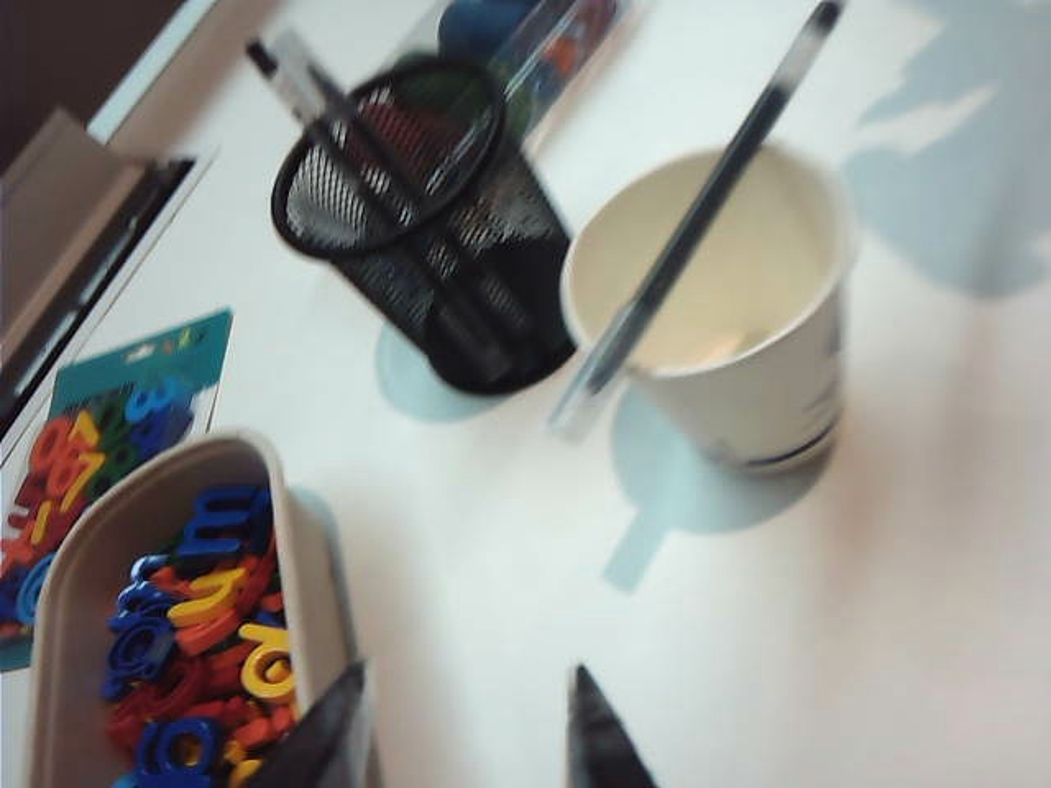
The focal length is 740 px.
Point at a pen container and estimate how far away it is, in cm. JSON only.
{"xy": [477, 255], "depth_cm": 24.8}
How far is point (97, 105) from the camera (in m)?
0.571
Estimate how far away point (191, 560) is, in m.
0.279
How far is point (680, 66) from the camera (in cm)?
35.8
